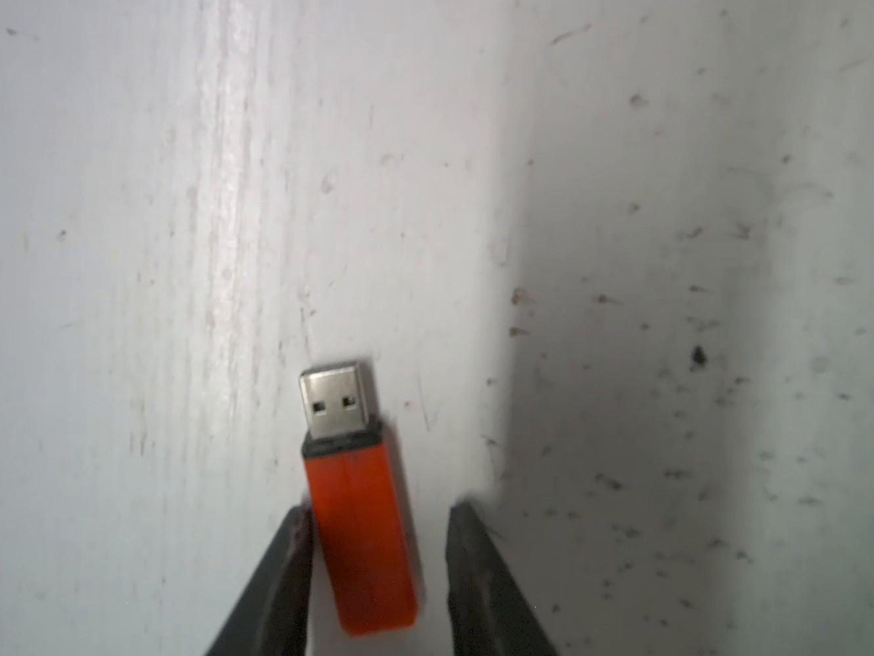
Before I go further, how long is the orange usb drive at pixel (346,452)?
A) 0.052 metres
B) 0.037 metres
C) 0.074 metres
A
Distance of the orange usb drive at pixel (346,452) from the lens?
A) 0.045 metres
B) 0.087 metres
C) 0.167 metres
B
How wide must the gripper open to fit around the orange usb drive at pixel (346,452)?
0.017 metres
